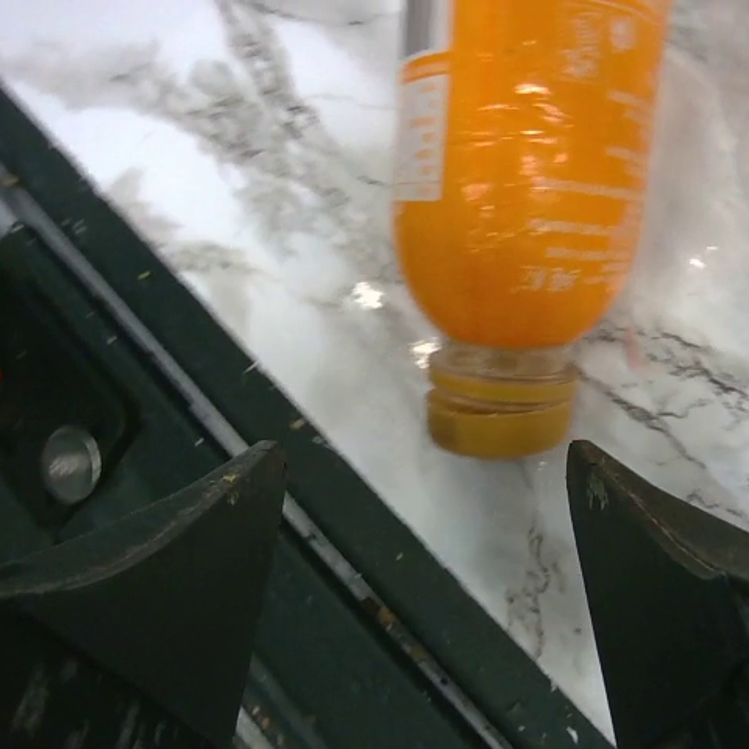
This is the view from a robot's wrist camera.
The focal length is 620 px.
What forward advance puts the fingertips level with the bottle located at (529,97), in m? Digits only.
0.043
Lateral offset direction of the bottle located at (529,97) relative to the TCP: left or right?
right
